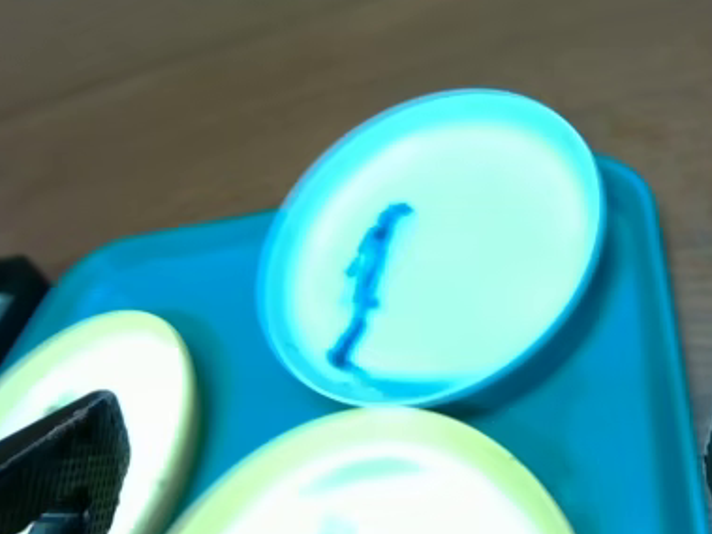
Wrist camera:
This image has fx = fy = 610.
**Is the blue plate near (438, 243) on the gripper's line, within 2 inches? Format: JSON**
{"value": false}

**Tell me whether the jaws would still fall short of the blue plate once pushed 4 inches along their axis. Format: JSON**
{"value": true}

